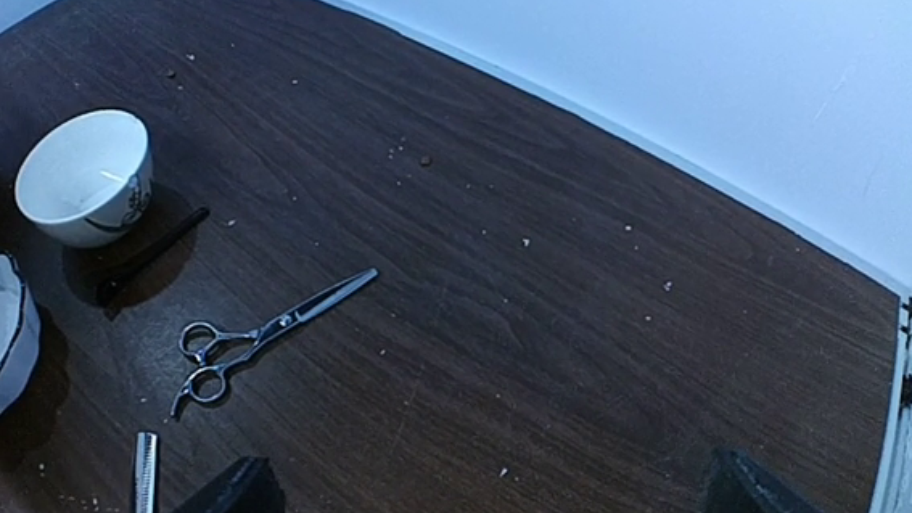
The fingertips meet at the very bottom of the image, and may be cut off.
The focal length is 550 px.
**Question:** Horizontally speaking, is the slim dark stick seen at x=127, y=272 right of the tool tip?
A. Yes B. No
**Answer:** B.

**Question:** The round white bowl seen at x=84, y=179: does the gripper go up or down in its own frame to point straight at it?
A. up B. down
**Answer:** B.

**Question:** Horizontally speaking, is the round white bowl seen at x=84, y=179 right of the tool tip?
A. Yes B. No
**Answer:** B.

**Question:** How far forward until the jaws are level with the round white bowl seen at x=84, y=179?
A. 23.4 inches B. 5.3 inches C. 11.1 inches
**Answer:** C.

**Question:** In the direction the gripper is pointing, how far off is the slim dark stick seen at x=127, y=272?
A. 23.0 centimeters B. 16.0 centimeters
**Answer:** A.

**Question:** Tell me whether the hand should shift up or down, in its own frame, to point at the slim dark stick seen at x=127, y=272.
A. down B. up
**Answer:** A.

